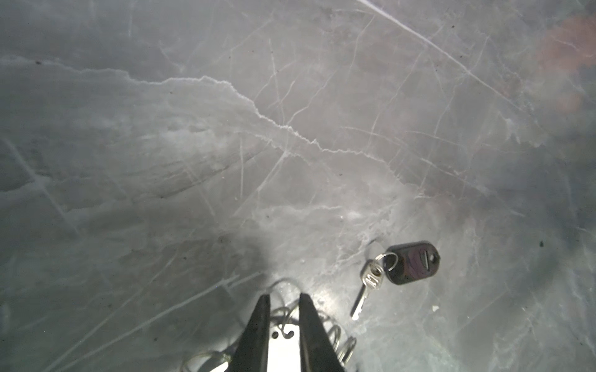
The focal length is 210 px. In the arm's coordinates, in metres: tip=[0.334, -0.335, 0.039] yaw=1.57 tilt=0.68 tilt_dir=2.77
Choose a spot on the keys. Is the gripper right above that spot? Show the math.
Keys: pixel (406, 264)
Where the gripper would land: (271, 291)
Gap right in the picture: about 0.095 m
Gap up in the picture: about 0.009 m
Picture right, in the arm's axes = (cos(yaw), sin(yaw)) = (cos(1.57), sin(1.57)) = (0.001, 1.000)
Picture up, in the arm's axes = (-sin(yaw), cos(yaw)) = (-1.000, 0.001)
Move = gap right * picture right + gap up * picture up = 0.095 * (0.001, 1.000) + 0.009 * (-1.000, 0.001) = (-0.009, 0.095) m
Target = tip + move = (0.334, -0.335) + (-0.009, 0.095) = (0.325, -0.240) m
Length of the move = sqrt((-0.009)^2 + 0.095^2) = 0.095 m
Lined up (within 0.02 m)? 0.095 >= 0.02, so no
